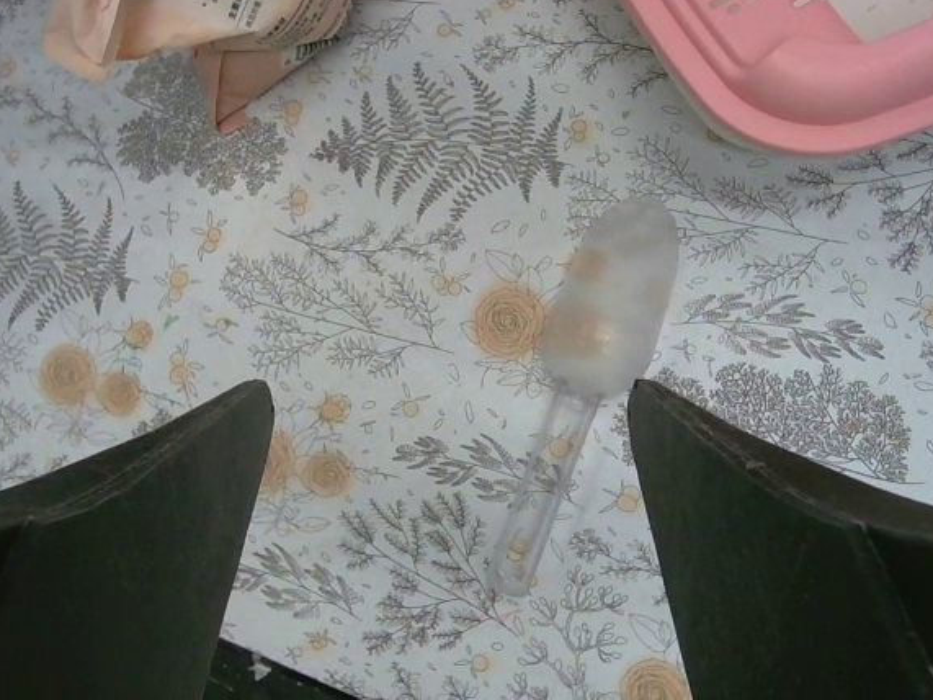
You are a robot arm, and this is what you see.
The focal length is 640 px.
If the large pink plastic litter box at 760,53 were slid to the flowery cloth at 365,251, which way would it move in the image, down or up?
(A) down (B) up
-> A
Which horizontal direction does the flowery cloth at 365,251 take toward the large pink plastic litter box at 760,53 in this image, right or left?
(A) right (B) left
-> A
Along the gripper's pointing axis, does a displacement of 30 centimetres bring the fingertips beyond the plane level with the flowery cloth at 365,251?
(A) Yes (B) No
-> A
